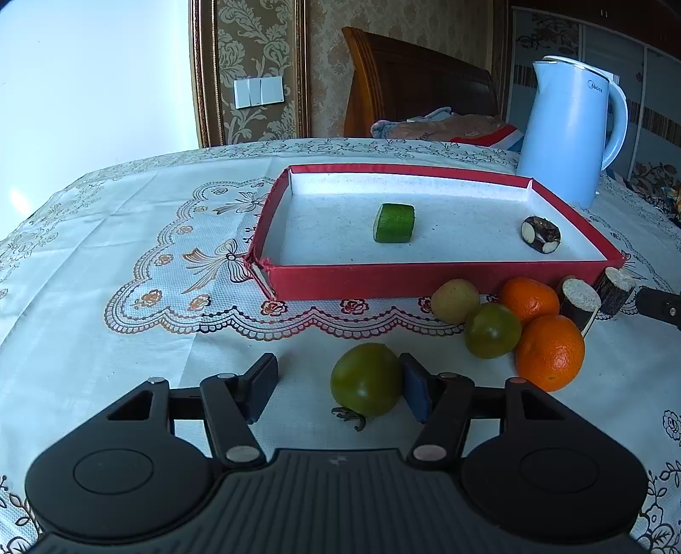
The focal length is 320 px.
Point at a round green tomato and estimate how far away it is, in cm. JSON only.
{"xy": [367, 379], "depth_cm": 13.4}
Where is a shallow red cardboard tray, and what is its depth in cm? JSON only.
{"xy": [425, 279], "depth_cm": 19.9}
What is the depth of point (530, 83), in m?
2.533
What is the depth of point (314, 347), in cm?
18.2
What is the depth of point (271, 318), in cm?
20.1
